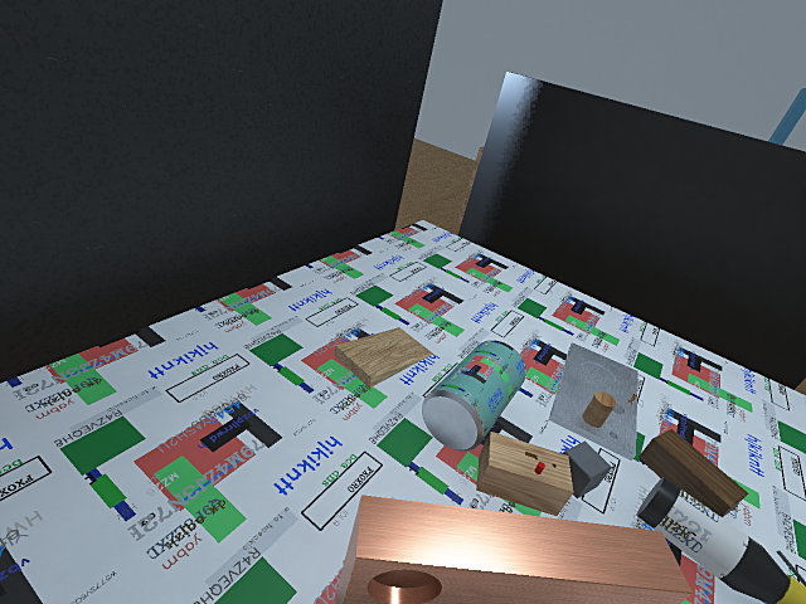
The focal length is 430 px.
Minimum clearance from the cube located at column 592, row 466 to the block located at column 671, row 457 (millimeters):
78mm
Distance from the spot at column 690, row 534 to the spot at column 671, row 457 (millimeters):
88mm
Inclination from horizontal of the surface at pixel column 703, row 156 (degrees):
90 degrees
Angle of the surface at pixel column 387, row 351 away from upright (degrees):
82 degrees
